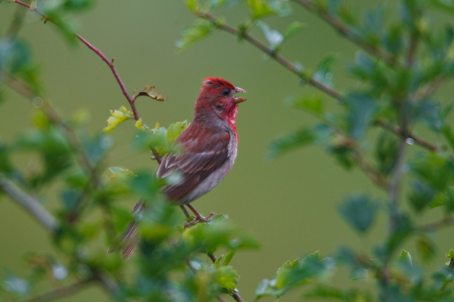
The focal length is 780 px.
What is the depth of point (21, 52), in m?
0.500
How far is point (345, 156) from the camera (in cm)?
51.9
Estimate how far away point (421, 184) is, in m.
0.525
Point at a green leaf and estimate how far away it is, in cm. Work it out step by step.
Location: (290, 142)
Endpoints: (267, 154), (313, 132)
Size in the image = √((313 − 267)² + (154 − 132)²) = 51 px
True size ≈ 3.4 cm
Distance from the camera = focal length × true size ÷ size in the image = 780 × 3.4 ÷ 51 = 52.0 cm
